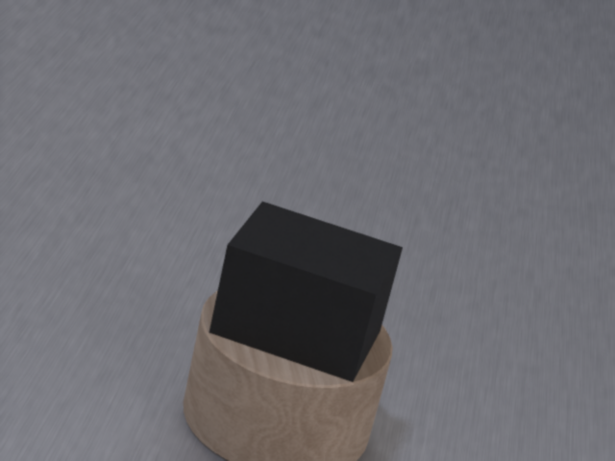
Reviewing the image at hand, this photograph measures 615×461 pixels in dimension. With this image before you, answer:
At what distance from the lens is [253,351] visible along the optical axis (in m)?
0.40

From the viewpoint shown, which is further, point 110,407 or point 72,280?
point 72,280

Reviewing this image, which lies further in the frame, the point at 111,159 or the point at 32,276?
the point at 111,159

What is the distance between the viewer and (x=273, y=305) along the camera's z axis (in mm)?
389

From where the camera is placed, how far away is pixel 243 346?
396mm

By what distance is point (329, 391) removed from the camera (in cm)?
38.9

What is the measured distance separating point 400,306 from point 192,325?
7.2cm

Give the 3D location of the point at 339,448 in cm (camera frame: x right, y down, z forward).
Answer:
(0.8, 5.7, 40.2)

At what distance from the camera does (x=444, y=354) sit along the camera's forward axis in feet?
1.54

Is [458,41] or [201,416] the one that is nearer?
[201,416]

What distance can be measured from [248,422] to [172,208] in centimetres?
13.7

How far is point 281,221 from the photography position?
40.3cm

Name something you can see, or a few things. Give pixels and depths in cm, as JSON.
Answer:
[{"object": "block", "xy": [305, 290], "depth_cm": 38.5}]

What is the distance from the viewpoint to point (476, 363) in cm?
46.9

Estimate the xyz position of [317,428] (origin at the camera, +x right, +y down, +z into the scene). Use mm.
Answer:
(3, 50, 394)

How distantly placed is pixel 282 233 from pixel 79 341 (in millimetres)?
76

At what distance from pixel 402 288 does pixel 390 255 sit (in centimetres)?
10.3

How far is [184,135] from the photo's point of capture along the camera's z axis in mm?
566
